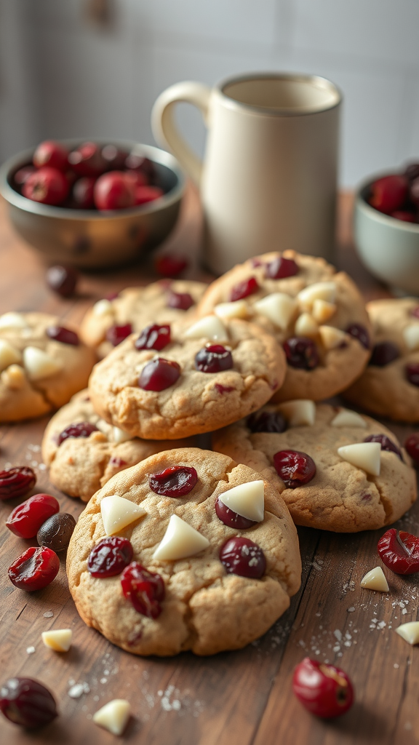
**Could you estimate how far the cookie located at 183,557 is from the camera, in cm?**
33.8 centimetres

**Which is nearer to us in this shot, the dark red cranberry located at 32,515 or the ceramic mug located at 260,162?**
the dark red cranberry

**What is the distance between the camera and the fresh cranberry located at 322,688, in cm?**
31.2 centimetres

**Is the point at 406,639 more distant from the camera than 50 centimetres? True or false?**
false

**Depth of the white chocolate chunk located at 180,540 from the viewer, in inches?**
13.2 inches

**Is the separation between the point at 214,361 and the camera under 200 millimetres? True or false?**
false

